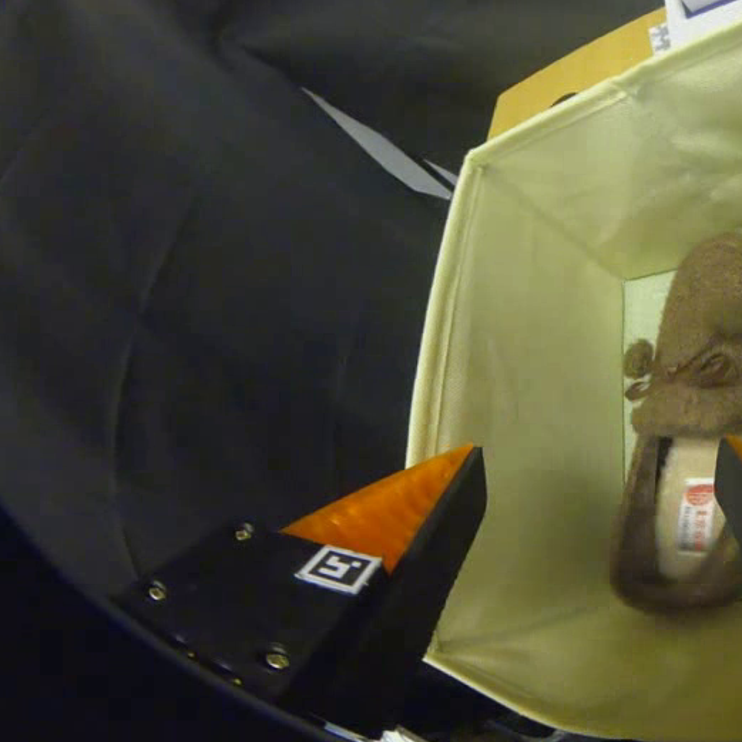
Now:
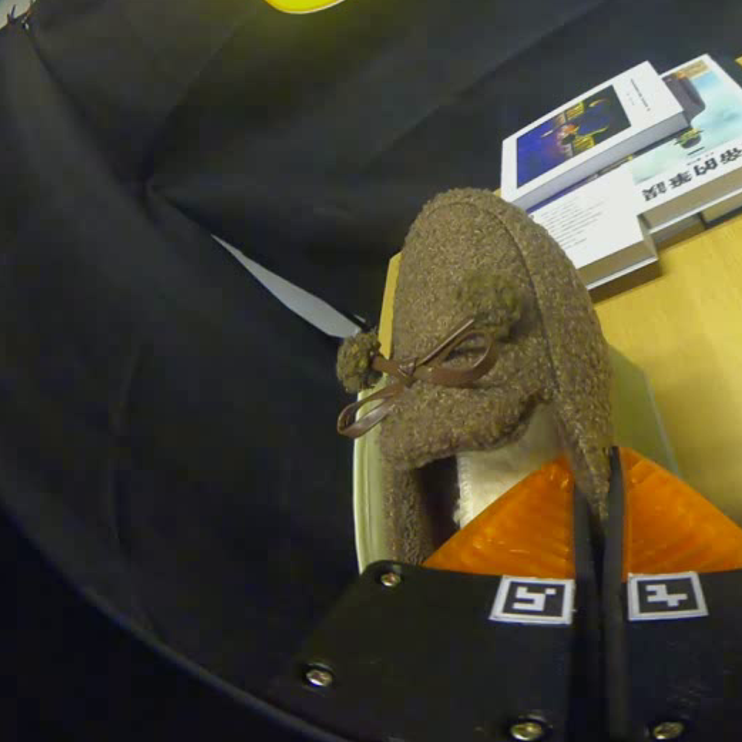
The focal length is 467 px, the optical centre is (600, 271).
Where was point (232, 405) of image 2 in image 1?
[289, 273]
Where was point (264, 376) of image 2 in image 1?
[333, 241]
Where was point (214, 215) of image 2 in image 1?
[292, 66]
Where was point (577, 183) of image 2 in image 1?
out of view
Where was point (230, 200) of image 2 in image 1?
[311, 46]
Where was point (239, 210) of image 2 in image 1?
[322, 57]
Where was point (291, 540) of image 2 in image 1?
[337, 438]
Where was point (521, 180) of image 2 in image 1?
out of view
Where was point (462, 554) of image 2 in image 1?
on the gripper
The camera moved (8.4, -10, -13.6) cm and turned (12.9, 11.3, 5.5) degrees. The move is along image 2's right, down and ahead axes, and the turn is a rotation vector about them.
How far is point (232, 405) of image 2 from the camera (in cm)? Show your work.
Same point in image 1: (289, 273)
Lens distortion: too large to triangulate
Estimated depth ≈ 63.3 cm
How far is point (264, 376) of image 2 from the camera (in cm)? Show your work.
Same point in image 1: (333, 241)
Lens distortion: too large to triangulate
Estimated depth ≈ 73.0 cm
